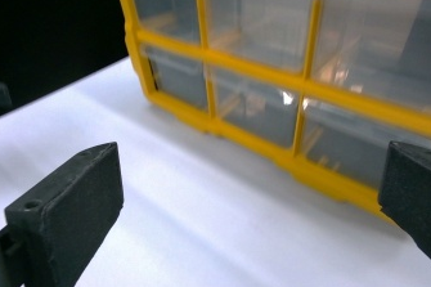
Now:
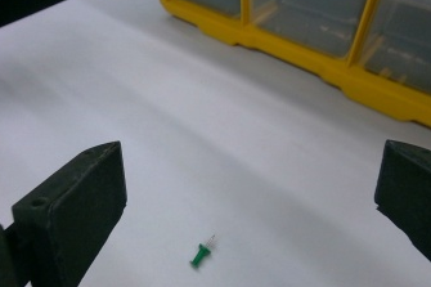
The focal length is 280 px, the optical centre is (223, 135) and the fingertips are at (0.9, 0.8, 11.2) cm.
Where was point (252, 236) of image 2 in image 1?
out of view
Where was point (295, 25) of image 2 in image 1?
[251, 120]
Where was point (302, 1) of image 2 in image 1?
[255, 104]
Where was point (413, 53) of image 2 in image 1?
[342, 149]
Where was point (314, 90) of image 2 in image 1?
[270, 174]
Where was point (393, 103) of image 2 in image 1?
[330, 187]
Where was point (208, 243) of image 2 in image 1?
out of view
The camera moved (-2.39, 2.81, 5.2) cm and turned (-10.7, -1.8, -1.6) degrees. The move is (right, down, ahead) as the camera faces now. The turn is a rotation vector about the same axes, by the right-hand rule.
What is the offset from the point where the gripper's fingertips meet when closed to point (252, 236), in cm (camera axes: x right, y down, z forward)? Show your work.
In image 1: out of view, so can't triangulate
Depth by eye ≈ 18.0 cm
Right of the camera = (x - centre x) · depth / focal length = (252 - 223) · 18.0 / 280 = 1.9 cm
Down from the camera = (y - centre y) · depth / focal length = (236 - 135) · 18.0 / 280 = 6.5 cm
From the fingertips = (right, down, depth) - fingertips = (1.9, 6.5, 18.0) - (0.9, 0.8, 11.2) = (1.0, 5.7, 6.8) cm
Would closing now pinch that exact spot? no
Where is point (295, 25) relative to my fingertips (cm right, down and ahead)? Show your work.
In image 1: (251, 120)
Lens distortion: small
Corrected for the turn = (251, 120) rotated by (10.7, 1.8, 1.6) degrees = (262, 67)
Parallax in y = 67 - 25 = 42 px
Pixels from centre = 67 - 135 = -68 px
Depth = (focal length · move down - pixels from centre · move ahead) / parallax = (280 · 2.81 - (-68) · 5.2) / 42 = (786.8 - (-353.6)) / 42 = 1140.4 / 42 = 27.2 cm
Right of the camera ≈ 6.9 cm
Down from the camera ≈ -10.8 cm
From the fingertips = (right, down, depth) - fingertips = (6.9, -10.8, 27.2) - (0.9, 0.8, 11.2) = (6.0, -11.6, 16.0) cm
Would closing now pinch that exact spot? no
